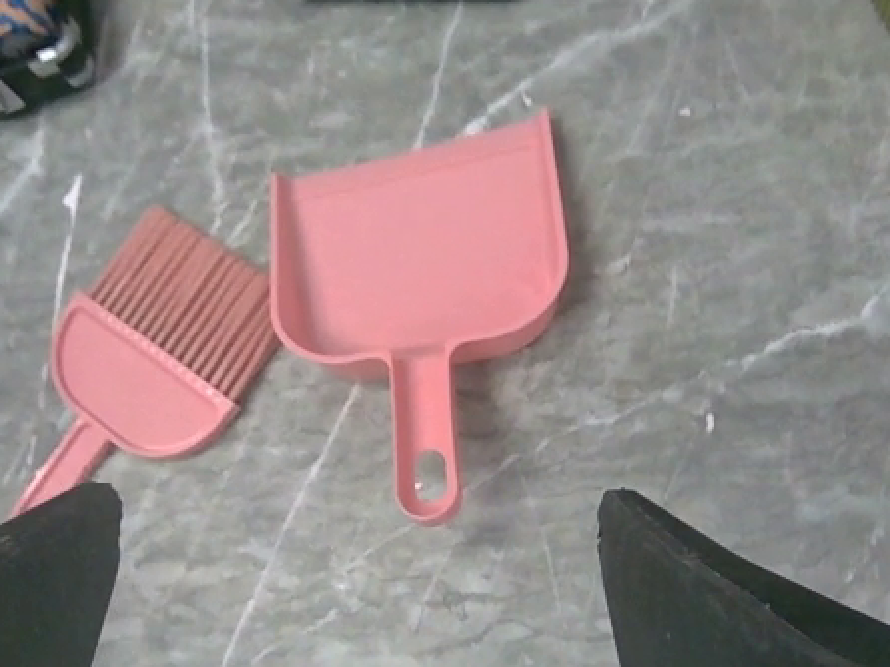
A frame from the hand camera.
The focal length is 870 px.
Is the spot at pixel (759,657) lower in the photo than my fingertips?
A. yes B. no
A
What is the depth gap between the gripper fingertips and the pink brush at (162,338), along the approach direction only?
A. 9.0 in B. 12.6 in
A
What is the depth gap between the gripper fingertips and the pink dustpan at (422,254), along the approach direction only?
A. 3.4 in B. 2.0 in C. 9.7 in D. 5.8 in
C
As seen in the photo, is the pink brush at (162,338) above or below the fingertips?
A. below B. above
B
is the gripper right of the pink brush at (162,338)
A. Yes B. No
A
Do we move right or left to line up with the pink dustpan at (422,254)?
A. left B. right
B
